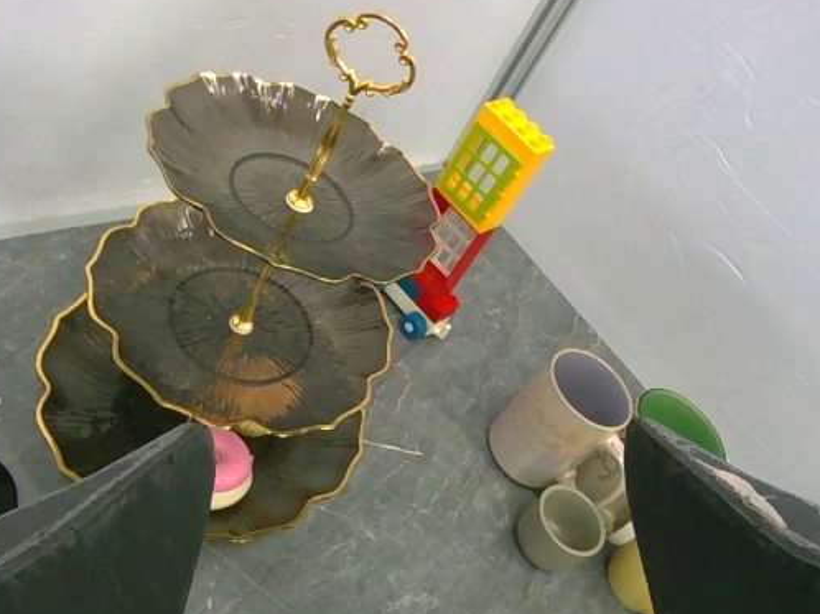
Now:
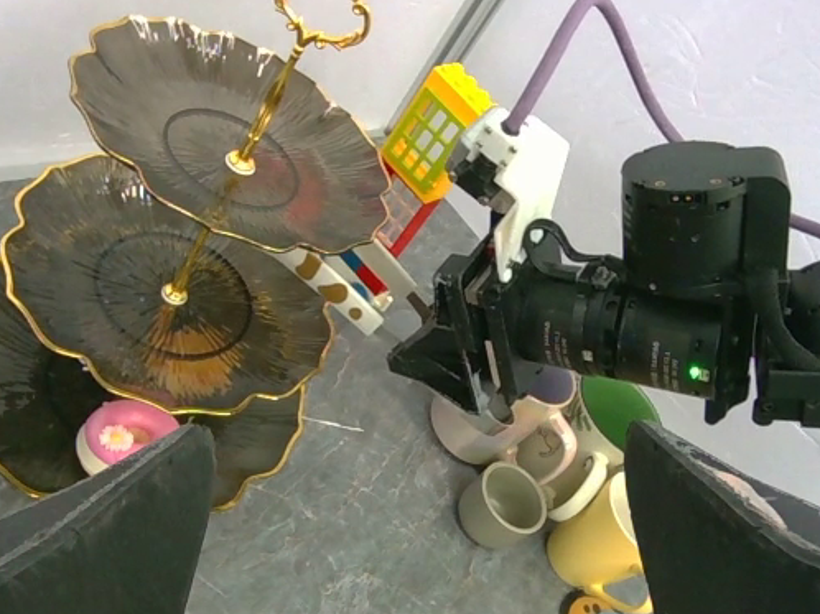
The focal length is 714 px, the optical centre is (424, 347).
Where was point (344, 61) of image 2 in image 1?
[402, 103]
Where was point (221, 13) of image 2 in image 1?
[284, 64]
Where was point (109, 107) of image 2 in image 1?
[181, 156]
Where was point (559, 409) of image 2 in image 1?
[615, 431]
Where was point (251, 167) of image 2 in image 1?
[309, 204]
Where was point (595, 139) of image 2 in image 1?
[651, 164]
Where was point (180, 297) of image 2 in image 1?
[246, 327]
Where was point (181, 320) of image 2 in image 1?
[248, 348]
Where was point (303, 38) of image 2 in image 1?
[355, 87]
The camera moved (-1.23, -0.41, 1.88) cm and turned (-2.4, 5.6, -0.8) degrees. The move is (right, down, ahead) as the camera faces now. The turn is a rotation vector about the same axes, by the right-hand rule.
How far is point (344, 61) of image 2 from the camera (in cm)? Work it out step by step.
In image 1: (402, 103)
Lens distortion: small
Without the rotation = (402, 103) rotated by (2.4, -5.6, 0.8) degrees = (335, 66)
Disparity in x = 335 - 344 = -9 px, too small to triangulate
Depth by eye ≈ 80.3 cm
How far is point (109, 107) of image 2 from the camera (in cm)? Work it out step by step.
In image 1: (181, 156)
Lens distortion: small
Without the rotation = (181, 156) rotated by (2.4, -5.6, 0.8) degrees = (100, 111)
Disparity in x = 100 - 109 = -9 px, too small to triangulate
Depth by eye ≈ 33.1 cm
